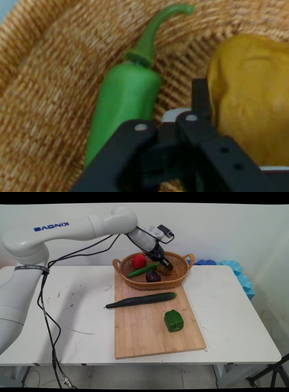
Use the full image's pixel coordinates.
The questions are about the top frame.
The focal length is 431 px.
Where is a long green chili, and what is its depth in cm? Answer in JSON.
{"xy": [124, 101], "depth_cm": 22.4}
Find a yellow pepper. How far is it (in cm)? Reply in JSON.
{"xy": [265, 94], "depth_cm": 16.7}
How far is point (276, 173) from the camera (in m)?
0.12
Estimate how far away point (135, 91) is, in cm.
22.6
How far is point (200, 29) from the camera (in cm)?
26.6
